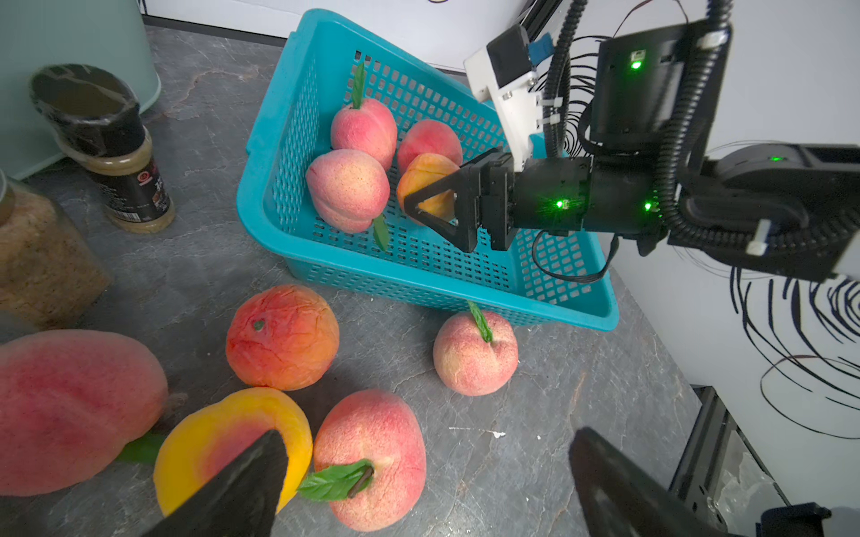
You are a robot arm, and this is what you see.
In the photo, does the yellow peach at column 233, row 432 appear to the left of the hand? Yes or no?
yes
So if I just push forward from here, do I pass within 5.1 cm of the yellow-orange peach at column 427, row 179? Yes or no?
yes
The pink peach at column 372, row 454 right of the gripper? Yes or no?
no
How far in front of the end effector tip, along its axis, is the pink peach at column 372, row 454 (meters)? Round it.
0.06 m
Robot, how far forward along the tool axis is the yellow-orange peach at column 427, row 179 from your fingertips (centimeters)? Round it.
23 cm
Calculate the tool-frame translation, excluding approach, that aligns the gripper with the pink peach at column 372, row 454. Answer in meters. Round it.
left by 0.03 m, down by 0.09 m
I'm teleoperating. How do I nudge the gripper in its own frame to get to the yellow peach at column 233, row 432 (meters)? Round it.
left by 0.10 m, down by 0.06 m, forward by 0.04 m
